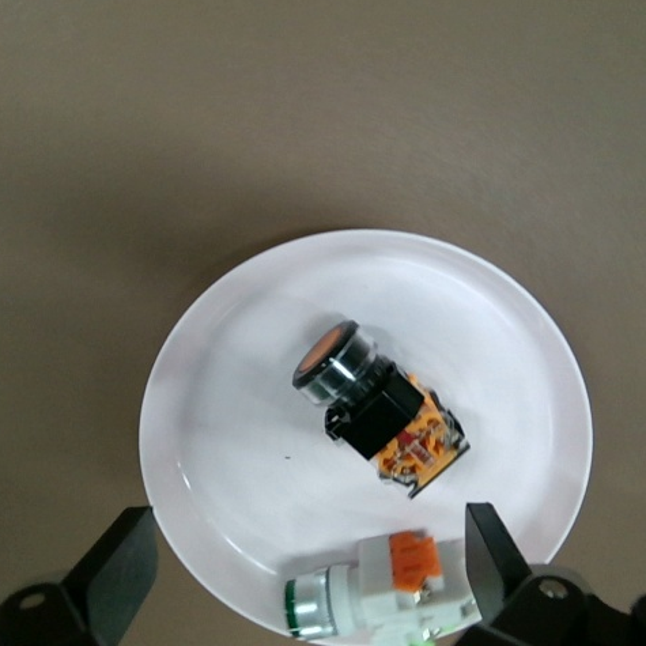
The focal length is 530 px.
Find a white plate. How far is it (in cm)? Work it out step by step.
Pixel: (261, 503)
Endpoints: (143, 477), (573, 359)
Span in the image = sqrt((573 - 143)**2 + (477 - 359)**2) = 446 px
Actual span ~ 18.2 cm
Depth = focal length * actual span / span in the image = 530 * 18.2 / 446 = 21.6 cm
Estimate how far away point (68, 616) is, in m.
0.098
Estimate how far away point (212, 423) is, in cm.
22.9
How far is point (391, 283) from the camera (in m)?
0.213
